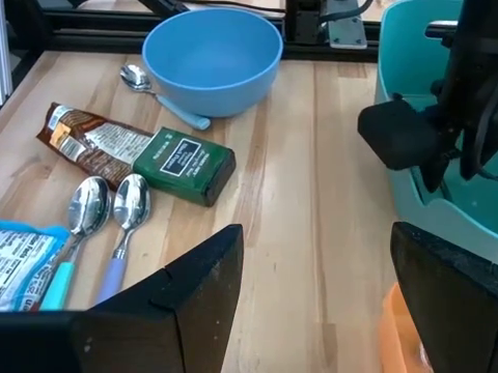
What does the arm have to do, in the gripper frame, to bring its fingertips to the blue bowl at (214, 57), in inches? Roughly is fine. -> 4 in to the left, 2 in up and 14 in forward.
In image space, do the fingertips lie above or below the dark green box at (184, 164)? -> Below.
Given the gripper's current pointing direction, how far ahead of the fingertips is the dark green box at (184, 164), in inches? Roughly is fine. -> 8 in.
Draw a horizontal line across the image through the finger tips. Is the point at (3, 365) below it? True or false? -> True.
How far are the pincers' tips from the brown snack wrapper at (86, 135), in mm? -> 335 mm.
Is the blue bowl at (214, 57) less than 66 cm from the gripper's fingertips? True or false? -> True.
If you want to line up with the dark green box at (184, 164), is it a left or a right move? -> Left.
